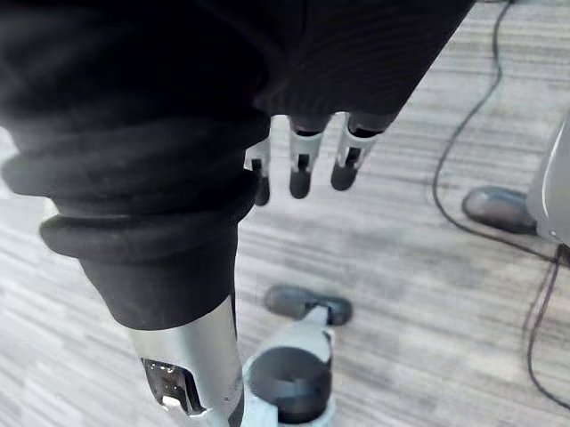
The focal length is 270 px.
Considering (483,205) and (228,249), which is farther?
(483,205)

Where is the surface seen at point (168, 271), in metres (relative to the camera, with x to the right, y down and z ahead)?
(-0.028, 0.012, 0.068)

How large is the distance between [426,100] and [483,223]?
0.881 feet

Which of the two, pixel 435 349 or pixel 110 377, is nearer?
pixel 435 349

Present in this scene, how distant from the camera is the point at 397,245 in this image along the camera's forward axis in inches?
22.37

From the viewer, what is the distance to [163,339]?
0.260 feet

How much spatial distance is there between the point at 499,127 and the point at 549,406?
0.53 meters

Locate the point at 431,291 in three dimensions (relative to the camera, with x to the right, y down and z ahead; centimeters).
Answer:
(30.8, 13.8, 54.9)

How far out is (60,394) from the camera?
90.6 centimetres

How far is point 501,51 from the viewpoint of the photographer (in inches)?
20.11

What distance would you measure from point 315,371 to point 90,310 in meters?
0.85

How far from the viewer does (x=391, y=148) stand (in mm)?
573

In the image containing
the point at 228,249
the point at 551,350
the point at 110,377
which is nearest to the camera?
the point at 228,249

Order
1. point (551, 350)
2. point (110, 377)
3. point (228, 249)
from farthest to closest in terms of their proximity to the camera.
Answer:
point (110, 377) → point (551, 350) → point (228, 249)

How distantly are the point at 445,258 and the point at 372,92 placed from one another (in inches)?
21.82

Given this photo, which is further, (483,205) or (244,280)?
(244,280)

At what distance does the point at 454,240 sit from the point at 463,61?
13.88 inches

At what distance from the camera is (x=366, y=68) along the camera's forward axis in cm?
7.9

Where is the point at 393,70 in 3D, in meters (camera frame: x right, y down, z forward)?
(0.034, -0.045, 0.080)

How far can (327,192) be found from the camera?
61.5 centimetres

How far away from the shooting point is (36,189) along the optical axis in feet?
0.18

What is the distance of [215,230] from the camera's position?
0.07 m
